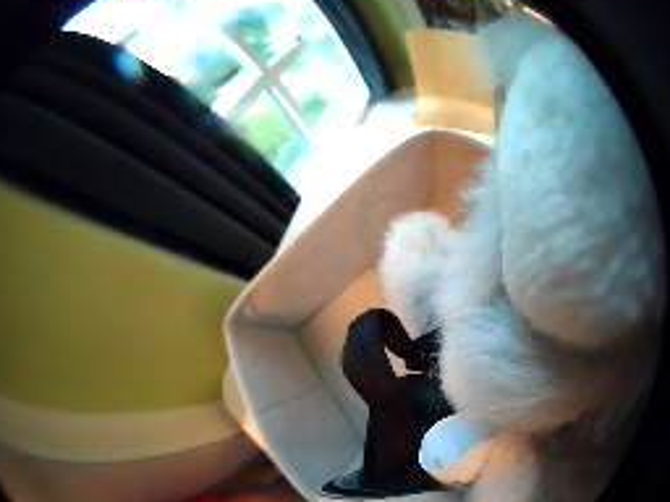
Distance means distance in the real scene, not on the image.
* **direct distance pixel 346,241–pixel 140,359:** 42 centimeters.
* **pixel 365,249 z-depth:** 29 centimeters.
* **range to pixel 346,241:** 26 centimeters.
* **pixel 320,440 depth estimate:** 19 centimeters.
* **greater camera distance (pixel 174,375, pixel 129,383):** Pixel 174,375.
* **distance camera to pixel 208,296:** 36 centimeters.
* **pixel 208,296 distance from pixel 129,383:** 25 centimeters.
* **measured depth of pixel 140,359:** 22 centimeters.
